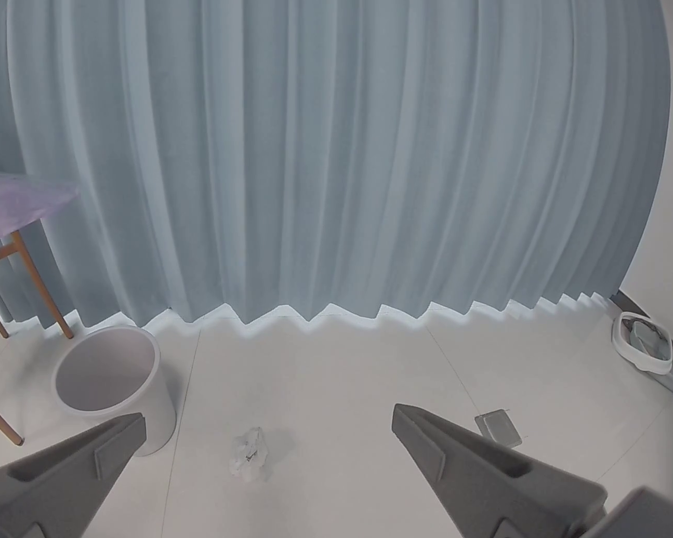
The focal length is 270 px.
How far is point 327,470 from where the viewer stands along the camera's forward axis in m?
0.497

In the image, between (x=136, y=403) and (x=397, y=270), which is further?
(x=397, y=270)

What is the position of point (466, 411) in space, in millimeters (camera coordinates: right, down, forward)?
(370, 372, 666)

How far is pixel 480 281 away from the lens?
96.0cm

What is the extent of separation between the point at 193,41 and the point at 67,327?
3.130 ft

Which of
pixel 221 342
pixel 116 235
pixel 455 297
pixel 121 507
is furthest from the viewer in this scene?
pixel 455 297

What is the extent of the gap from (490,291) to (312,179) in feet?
2.615

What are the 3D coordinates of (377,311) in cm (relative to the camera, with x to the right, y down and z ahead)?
(14.0, 14.1, 91.5)

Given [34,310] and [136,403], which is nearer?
[136,403]

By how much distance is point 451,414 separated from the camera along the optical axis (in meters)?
0.657

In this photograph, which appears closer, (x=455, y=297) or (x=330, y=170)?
(x=330, y=170)

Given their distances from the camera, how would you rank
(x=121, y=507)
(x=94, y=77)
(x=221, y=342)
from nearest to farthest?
(x=121, y=507)
(x=94, y=77)
(x=221, y=342)

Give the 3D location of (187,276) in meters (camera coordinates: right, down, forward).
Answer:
(-0.423, 0.017, 0.692)

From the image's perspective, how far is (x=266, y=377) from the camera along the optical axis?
687mm

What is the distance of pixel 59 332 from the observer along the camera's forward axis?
2.040ft

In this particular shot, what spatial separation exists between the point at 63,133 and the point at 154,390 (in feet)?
2.380

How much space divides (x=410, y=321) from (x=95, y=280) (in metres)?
1.097

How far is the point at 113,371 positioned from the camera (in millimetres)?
453

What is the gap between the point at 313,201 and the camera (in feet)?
2.270

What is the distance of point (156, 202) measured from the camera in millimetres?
564

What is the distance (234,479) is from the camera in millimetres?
440

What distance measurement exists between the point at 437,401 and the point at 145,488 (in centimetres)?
74.4

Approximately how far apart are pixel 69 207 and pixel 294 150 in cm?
67.0
